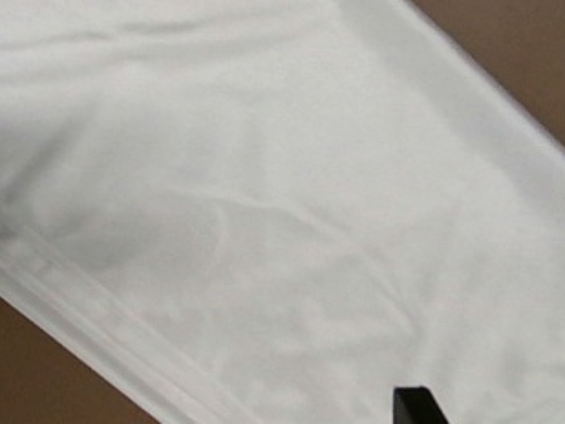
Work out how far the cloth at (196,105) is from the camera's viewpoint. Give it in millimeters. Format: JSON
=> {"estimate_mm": 457}
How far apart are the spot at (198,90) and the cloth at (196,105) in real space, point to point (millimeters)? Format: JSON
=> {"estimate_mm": 10}
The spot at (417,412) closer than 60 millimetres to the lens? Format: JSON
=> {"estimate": false}
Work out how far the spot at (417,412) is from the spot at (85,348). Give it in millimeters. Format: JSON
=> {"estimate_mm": 399}
